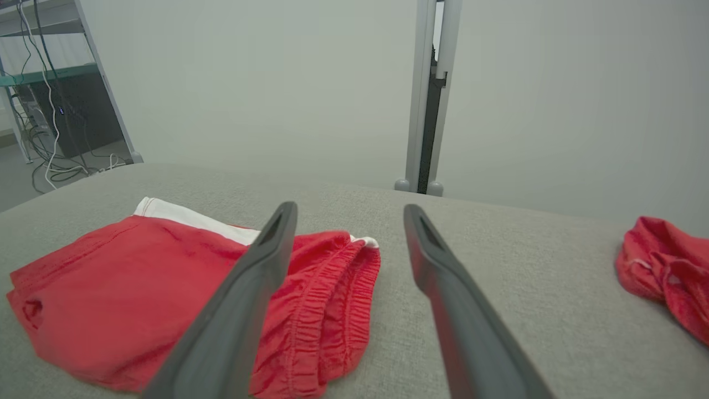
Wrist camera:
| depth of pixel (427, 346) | 7.3 inches |
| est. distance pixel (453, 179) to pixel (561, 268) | 17.5 inches |
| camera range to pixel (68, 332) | 6.7 inches |
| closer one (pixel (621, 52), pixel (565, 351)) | pixel (565, 351) |
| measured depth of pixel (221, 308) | 2.5 inches |
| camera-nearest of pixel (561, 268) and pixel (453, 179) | pixel (561, 268) |
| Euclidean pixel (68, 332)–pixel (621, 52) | 32.2 inches |
